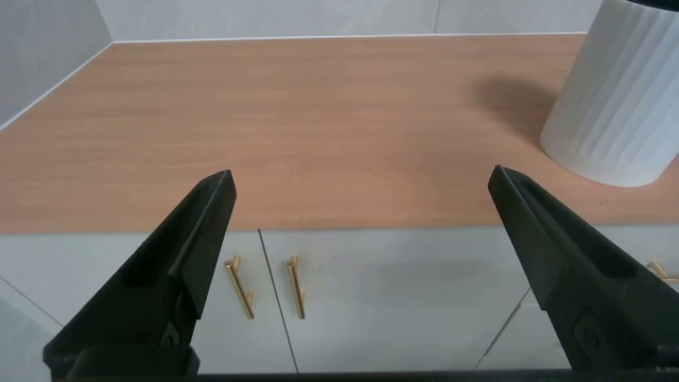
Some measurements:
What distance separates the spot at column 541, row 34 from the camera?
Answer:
0.852m
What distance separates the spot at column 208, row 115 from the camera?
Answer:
0.574m
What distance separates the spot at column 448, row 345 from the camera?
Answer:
0.731m
